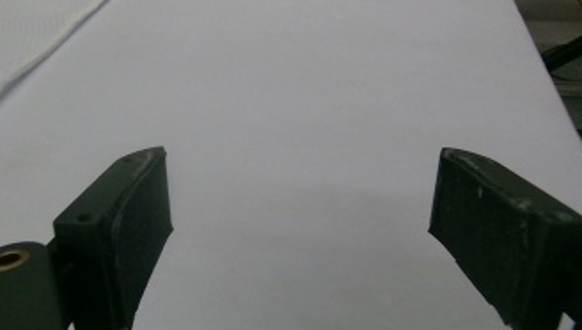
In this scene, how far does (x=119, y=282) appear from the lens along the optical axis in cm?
6.8

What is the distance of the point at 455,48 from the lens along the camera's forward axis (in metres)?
0.258

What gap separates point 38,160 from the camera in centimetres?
21.5

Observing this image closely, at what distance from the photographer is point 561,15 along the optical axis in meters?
1.542

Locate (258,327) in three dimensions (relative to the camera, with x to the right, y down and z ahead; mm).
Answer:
(-12, 59, 141)

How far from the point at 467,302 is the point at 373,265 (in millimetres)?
35

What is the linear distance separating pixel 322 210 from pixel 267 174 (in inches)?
1.40

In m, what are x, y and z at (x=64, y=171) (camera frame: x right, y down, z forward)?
(-0.124, 0.003, 0.207)

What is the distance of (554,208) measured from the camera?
0.234ft

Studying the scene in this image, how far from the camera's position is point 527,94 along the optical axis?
0.718 feet

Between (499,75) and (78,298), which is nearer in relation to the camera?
(78,298)

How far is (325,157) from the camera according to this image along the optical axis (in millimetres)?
198

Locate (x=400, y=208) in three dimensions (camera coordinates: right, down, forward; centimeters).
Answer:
(4.8, 1.9, 17.1)

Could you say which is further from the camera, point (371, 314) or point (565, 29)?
point (565, 29)

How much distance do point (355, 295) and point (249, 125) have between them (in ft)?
0.379

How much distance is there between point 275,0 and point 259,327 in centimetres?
28.3

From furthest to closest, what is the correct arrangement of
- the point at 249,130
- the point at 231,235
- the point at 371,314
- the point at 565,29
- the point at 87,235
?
the point at 565,29
the point at 249,130
the point at 231,235
the point at 371,314
the point at 87,235

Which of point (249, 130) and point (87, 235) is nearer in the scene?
point (87, 235)

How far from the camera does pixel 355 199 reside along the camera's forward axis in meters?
0.177

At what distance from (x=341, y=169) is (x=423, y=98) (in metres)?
0.073

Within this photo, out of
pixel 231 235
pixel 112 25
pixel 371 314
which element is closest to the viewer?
pixel 371 314

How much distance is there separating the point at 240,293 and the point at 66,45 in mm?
281

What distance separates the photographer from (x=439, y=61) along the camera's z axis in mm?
248
